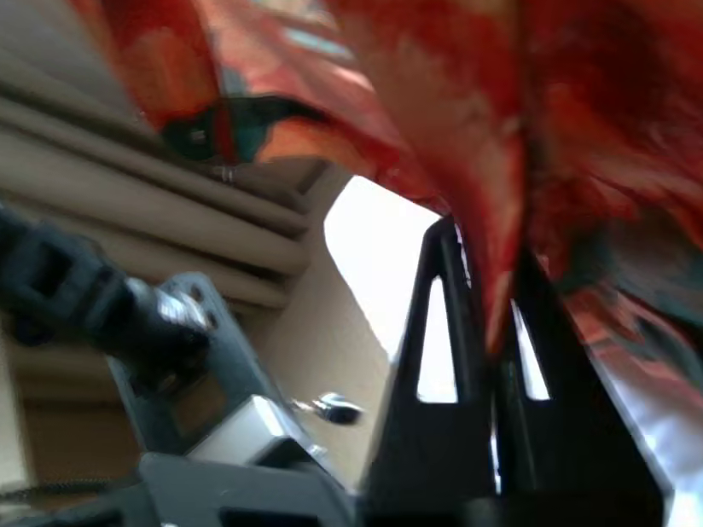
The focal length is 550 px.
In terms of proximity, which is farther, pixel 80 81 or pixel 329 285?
pixel 329 285

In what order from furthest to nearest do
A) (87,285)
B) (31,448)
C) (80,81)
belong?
(31,448)
(80,81)
(87,285)

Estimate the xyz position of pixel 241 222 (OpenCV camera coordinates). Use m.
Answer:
(-0.315, -0.119, 1.656)

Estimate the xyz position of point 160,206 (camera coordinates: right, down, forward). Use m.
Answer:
(-0.469, -0.142, 1.437)

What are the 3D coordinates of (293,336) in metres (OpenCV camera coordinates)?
(-0.180, 0.231, 1.784)

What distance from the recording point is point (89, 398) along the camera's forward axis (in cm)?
170.3

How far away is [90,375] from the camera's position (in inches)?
66.56

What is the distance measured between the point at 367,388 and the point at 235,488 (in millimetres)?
1188

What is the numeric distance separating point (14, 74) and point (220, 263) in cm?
69.4

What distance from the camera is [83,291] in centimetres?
53.3

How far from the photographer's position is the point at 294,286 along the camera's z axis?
1847mm

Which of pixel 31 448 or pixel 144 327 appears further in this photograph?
pixel 31 448

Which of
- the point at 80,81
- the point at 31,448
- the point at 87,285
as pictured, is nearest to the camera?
the point at 87,285

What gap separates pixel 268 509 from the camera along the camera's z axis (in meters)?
0.421

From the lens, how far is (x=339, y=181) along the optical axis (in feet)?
6.083

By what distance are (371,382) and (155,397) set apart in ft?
3.171

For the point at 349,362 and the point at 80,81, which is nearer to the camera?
the point at 80,81

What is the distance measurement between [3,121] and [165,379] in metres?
0.844

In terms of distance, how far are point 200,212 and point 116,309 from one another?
0.986 m

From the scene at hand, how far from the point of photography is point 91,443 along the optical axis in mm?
1672

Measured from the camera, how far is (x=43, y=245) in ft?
1.651

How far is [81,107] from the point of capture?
49.10 inches
